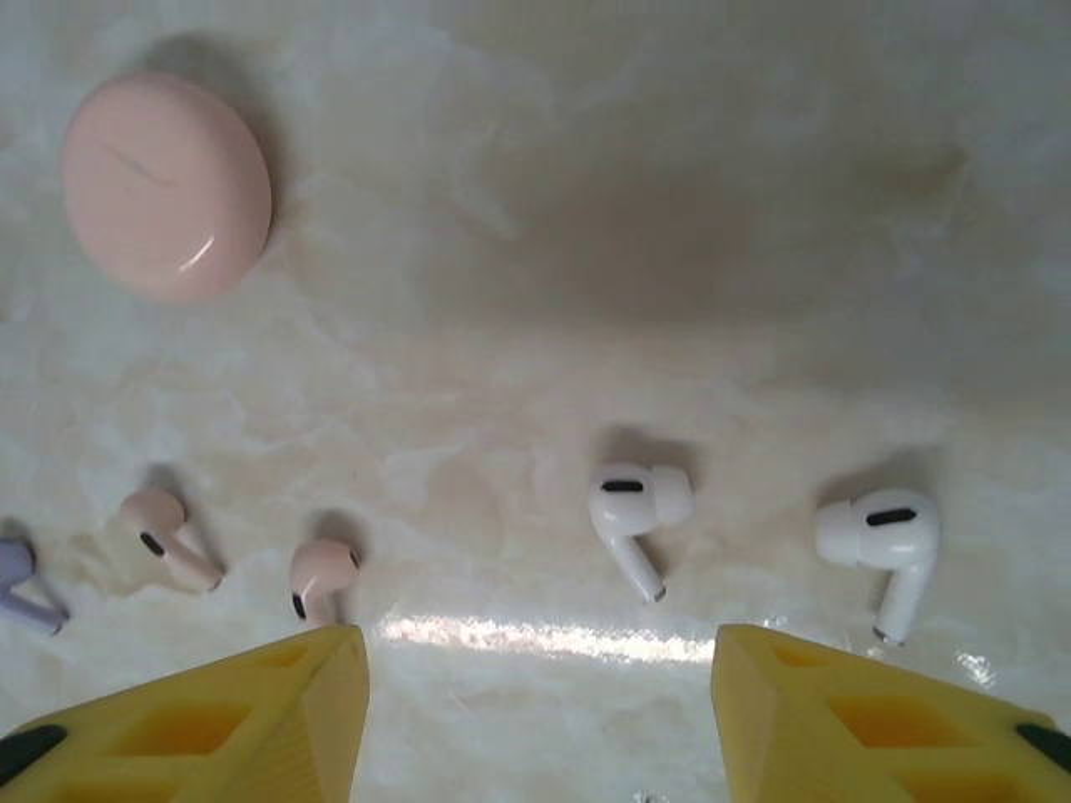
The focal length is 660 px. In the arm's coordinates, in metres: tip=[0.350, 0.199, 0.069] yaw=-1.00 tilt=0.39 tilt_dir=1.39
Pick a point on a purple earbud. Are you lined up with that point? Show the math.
Purple earbud: pixel (17, 552)
Spot straight below the gripper: (602, 537)
Error right in the picture ≈ -0.178 m
Error up in the picture ≈ -0.027 m
Picture right, in the arm's axes = (cos(yaw), sin(yaw)) = (cos(-1.00), sin(-1.00)) = (0.540, -0.841)
Picture up, in the arm's axes = (-sin(yaw), cos(yaw)) = (0.841, 0.540)
Move = error right · picture right + error up · picture up = -0.178 · (0.540, -0.841) + (-0.027) · (0.841, 0.540) = (-0.119, 0.135) m
Target = tip + move = (0.350, 0.199) + (-0.119, 0.135) = (0.231, 0.334) m
Length of the move = √((-0.119)² + 0.135²) = 0.180 m
Lined up (within 0.02 m)? 0.180 ≥ 0.02, so no
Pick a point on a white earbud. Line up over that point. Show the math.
White earbud: pixel (887, 531)
Spot straight below the gripper: (602, 537)
Error right in the picture ≈ 0.053 m
Error up in the picture ≈ 0.007 m
Picture right, in the arm's axes = (cos(yaw), sin(yaw)) = (cos(-1.00), sin(-1.00)) = (0.540, -0.841)
Picture up, in the arm's axes = (-sin(yaw), cos(yaw)) = (0.841, 0.540)
Move = error right · picture right + error up · picture up = 0.053 · (0.540, -0.841) + 0.007 · (0.841, 0.540) = (0.035, -0.041) m
Target = tip + move = (0.350, 0.199) + (0.035, -0.041) = (0.385, 0.158) m
Length of the move = √(0.035² + (-0.041)²) = 0.054 m
Lined up to begin with (within 0.02 m)? 0.054 ≥ 0.02, so no
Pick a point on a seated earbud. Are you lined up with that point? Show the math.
Seated earbud: pixel (151, 514)
Spot straight below the gripper: (602, 537)
Error right in the picture ≈ -0.120 m
Error up in the picture ≈ -0.007 m, ignoring height (the point only appears above the landing spot because of the viewpoint)
Picture right, in the arm's axes = (cos(yaw), sin(yaw)) = (cos(-1.00), sin(-1.00)) = (0.540, -0.841)
Picture up, in the arm's axes = (-sin(yaw), cos(yaw)) = (0.841, 0.540)
Move = error right · picture right + error up · picture up = -0.120 · (0.540, -0.841) + (-0.007) · (0.841, 0.540) = (-0.071, 0.097) m
Target = tip + move = (0.350, 0.199) + (-0.071, 0.097) = (0.279, 0.296) m
Length of the move = √((-0.071)² + 0.097²) = 0.120 m
Lined up (within 0.02 m)? 0.120 ≥ 0.02, so no
